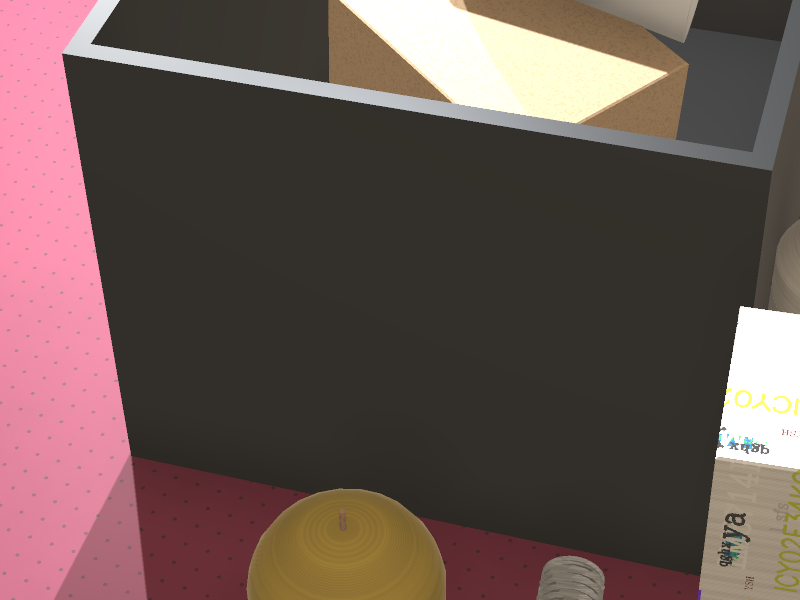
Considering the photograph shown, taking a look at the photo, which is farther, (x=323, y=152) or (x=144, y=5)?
(x=144, y=5)

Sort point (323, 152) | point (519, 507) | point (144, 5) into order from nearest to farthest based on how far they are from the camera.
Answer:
point (323, 152) < point (144, 5) < point (519, 507)

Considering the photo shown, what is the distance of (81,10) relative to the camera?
113.4 cm

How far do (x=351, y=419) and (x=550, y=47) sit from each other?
0.174m

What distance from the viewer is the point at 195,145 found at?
749 millimetres

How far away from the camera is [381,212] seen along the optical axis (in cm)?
74.5

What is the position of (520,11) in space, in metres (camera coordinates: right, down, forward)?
(0.051, -0.121, 0.846)

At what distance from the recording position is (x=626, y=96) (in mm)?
814

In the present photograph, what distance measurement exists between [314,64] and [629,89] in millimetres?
252

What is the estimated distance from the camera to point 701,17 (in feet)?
3.598

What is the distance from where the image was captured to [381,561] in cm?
75.5

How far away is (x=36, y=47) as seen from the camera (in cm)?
110.9

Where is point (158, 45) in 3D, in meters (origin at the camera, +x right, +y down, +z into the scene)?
(-0.097, -0.102, 0.808)

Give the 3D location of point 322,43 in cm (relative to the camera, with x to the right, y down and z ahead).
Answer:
(-4.0, -13.2, 103.3)

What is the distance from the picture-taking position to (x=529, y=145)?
2.305ft

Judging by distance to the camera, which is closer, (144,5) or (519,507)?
(144,5)

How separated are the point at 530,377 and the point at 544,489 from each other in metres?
0.064

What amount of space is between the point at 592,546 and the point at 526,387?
0.303ft

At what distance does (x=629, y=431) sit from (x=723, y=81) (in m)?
0.338

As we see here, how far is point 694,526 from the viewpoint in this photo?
0.813m

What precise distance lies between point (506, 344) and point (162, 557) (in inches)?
7.21

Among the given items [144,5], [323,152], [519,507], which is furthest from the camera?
[519,507]
